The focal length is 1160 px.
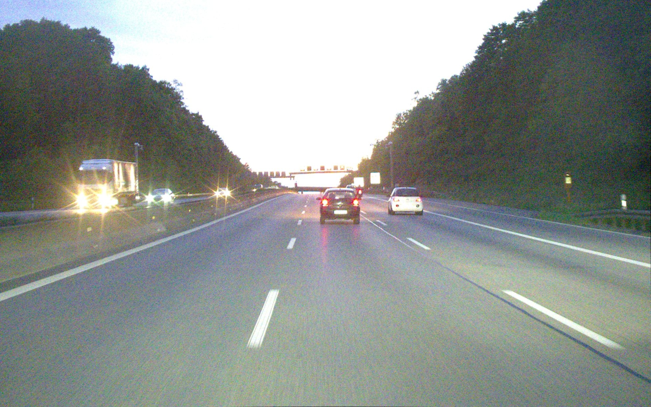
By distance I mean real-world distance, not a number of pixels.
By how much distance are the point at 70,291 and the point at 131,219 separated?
1402cm

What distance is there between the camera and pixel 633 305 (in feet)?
50.5

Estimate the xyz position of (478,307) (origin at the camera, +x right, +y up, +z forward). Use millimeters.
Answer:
(2004, -1382, 15025)

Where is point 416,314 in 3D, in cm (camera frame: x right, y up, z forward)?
(113, -140, 1412)

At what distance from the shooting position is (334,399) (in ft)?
27.6

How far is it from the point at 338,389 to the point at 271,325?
407 centimetres

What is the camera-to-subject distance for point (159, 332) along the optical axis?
39.9 feet

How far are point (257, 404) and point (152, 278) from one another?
36.4ft

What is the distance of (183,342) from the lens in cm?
1133

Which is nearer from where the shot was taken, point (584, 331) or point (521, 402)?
point (521, 402)

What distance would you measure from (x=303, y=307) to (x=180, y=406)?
6638mm

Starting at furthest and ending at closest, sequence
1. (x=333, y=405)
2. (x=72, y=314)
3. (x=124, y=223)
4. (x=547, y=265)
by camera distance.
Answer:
(x=124, y=223)
(x=547, y=265)
(x=72, y=314)
(x=333, y=405)

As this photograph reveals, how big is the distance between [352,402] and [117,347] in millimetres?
3512

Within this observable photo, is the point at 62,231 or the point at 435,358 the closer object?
the point at 435,358

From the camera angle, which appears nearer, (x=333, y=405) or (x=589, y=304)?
(x=333, y=405)

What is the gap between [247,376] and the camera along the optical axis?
9343 millimetres

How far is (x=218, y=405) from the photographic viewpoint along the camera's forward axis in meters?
8.06

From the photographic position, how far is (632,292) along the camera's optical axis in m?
17.2

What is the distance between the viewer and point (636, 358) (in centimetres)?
1068

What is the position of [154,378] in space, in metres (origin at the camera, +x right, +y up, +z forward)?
(-1.33, -1.40, 9.14)

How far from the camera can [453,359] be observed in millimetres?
10389

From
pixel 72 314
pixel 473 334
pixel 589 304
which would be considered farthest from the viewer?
pixel 589 304

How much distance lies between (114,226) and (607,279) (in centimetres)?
1289
